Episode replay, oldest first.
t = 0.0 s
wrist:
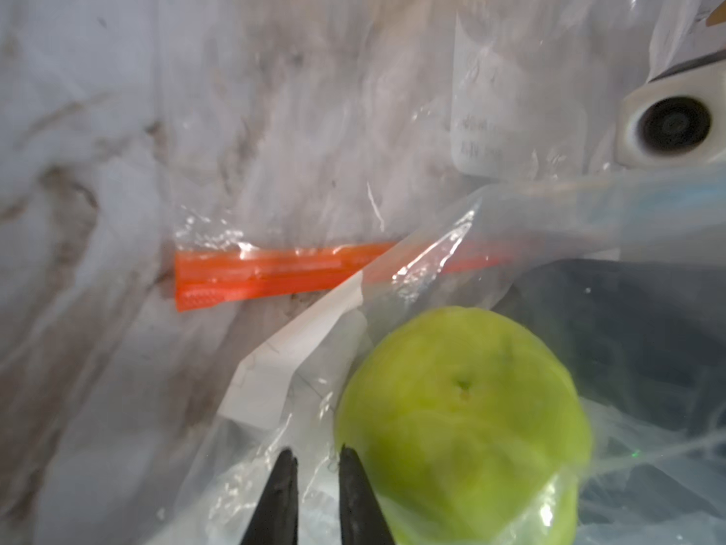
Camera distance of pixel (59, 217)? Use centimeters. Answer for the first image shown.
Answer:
Approx. 6.3 cm.
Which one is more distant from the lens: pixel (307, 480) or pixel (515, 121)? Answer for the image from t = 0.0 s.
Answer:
Pixel (515, 121).
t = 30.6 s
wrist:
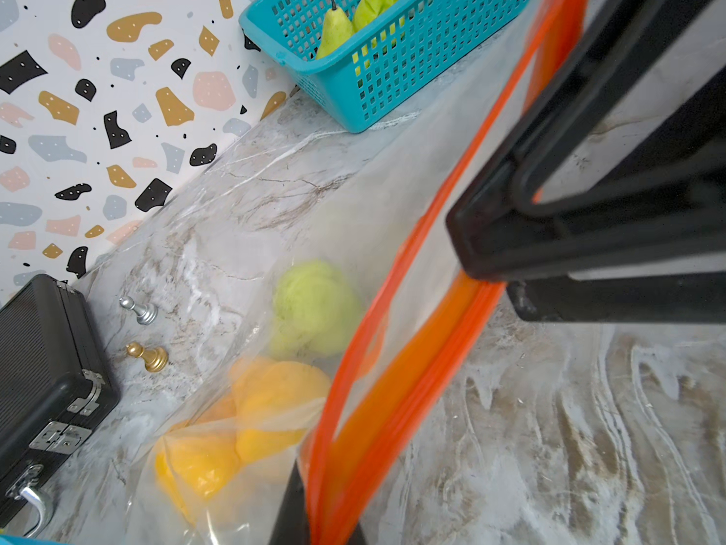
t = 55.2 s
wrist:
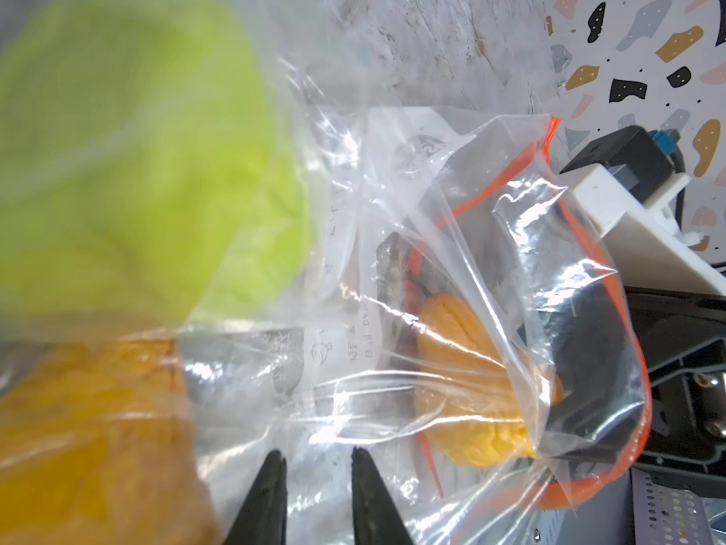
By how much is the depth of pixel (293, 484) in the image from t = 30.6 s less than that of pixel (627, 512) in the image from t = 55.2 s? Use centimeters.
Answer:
51.5 cm.
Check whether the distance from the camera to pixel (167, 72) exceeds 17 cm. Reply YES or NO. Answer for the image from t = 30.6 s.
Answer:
YES.
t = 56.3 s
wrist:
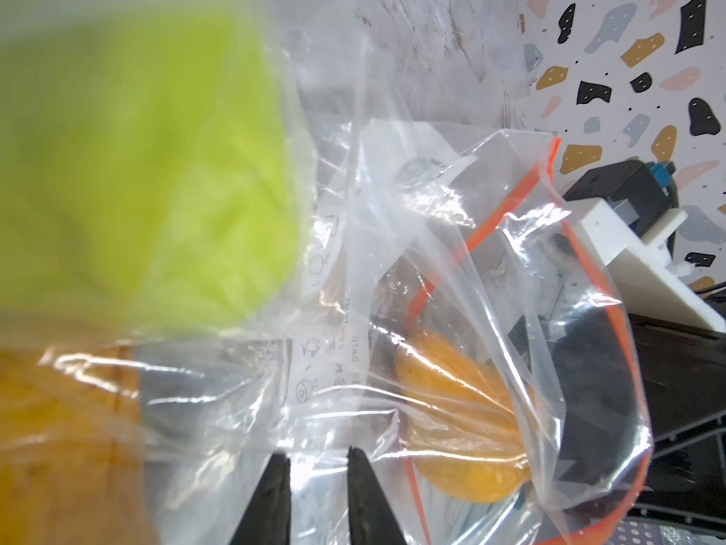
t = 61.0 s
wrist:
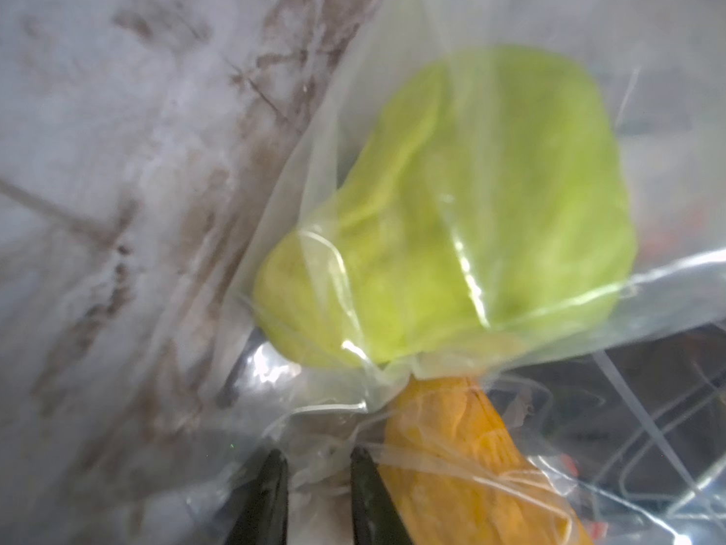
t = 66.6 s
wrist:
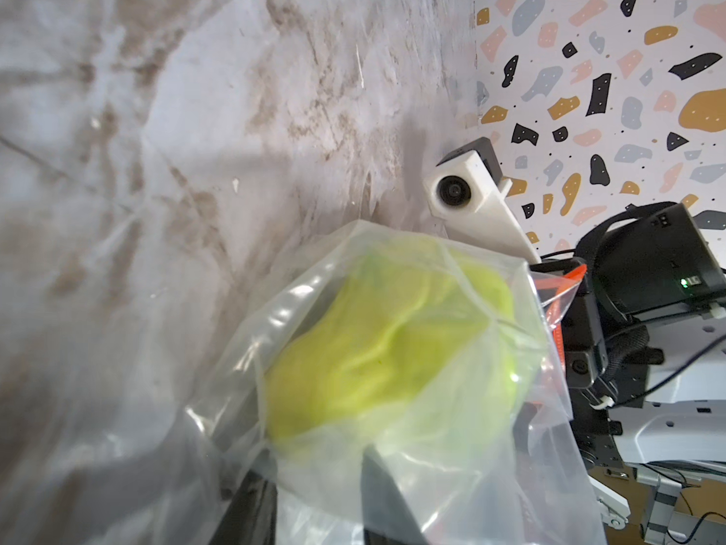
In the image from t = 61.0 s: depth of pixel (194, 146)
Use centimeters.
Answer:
Approx. 7.5 cm.
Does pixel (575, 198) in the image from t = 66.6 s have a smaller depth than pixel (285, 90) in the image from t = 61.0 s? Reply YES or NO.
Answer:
NO.
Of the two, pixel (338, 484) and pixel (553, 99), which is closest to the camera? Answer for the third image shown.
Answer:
Pixel (338, 484).
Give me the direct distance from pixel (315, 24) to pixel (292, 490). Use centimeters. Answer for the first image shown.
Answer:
Approx. 12.1 cm.
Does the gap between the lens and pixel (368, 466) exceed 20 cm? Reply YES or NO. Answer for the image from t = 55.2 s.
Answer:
NO.
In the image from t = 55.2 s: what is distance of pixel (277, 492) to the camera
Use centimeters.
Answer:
Approx. 7.5 cm.
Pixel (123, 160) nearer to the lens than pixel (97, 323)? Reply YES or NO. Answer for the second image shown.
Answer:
NO.
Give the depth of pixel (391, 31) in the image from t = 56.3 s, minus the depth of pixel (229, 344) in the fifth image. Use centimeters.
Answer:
13.8 cm.
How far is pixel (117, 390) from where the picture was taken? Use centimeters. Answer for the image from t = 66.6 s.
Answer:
Approx. 6.2 cm.
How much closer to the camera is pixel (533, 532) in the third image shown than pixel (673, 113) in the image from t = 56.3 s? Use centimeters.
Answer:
20.6 cm.
